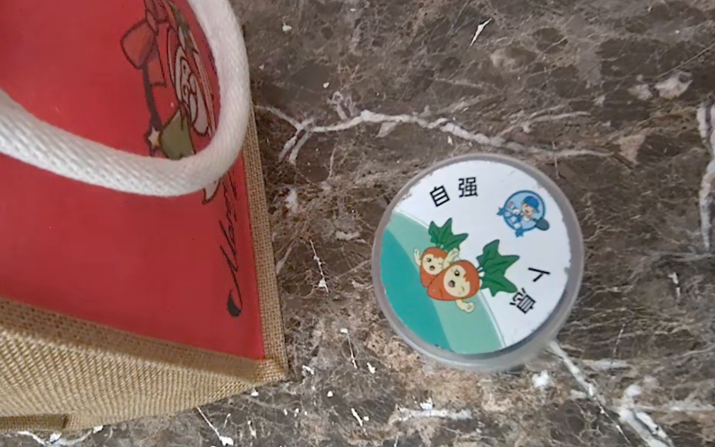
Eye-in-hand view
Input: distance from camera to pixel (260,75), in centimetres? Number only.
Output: 38.0
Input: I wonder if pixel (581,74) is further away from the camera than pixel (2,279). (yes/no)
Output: Yes
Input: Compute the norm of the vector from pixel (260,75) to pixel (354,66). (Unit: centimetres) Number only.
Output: 7.2
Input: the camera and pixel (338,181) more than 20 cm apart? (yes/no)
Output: Yes
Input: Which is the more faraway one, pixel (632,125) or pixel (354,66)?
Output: pixel (354,66)
